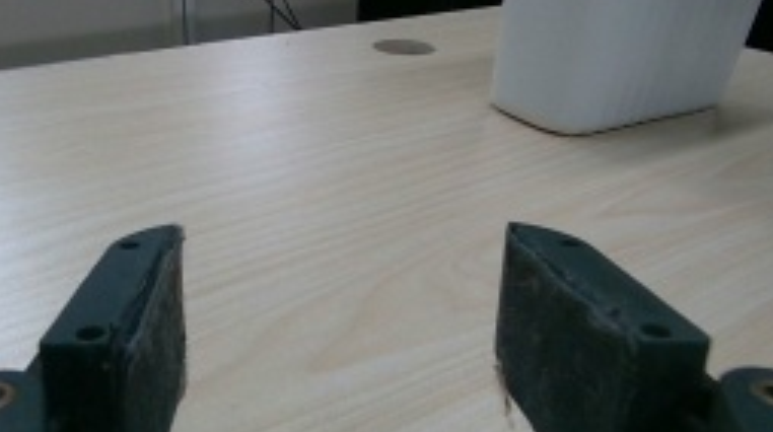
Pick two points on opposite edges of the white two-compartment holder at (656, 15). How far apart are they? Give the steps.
Physical span ≈ 14.5 cm
Opposite edges: (503, 15), (756, 15)
Apparent span = 756 − 503 = 253 px
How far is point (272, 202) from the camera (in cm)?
28.3
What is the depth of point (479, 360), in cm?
19.7
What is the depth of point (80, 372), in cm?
6.9
